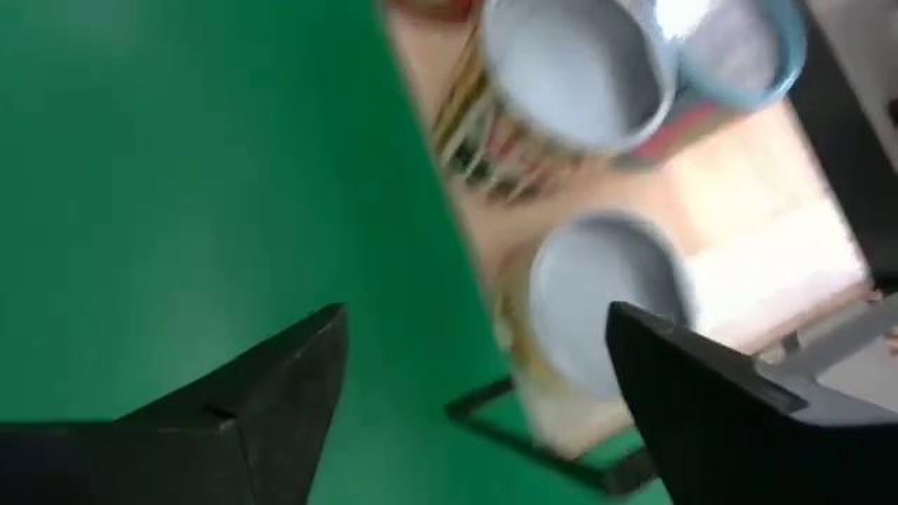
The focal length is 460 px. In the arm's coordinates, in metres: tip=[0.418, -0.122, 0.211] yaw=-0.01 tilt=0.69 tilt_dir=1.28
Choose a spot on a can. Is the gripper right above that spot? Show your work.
Can: pixel (563, 90)
Where the gripper would land: (390, 367)
Offset right in the picture: about 0.025 m
Offset up in the picture: about 0.070 m
Picture right, in the arm's axes = (cos(yaw), sin(yaw)) = (cos(-0.01), sin(-0.01)) = (1.000, -0.010)
Picture up, in the arm's axes = (-sin(yaw), cos(yaw)) = (0.010, 1.000)
Move = offset right * picture right + offset up * picture up = 0.025 * (1.000, -0.010) + 0.070 * (0.010, 1.000) = (0.026, 0.070) m
New position = tip + move = (0.418, -0.122) + (0.026, 0.070) = (0.444, -0.052) m
Distance to move = sqrt(0.026^2 + 0.070^2) = 0.075 m
Lined up (within 0.02 m)? 0.075 >= 0.02, so no
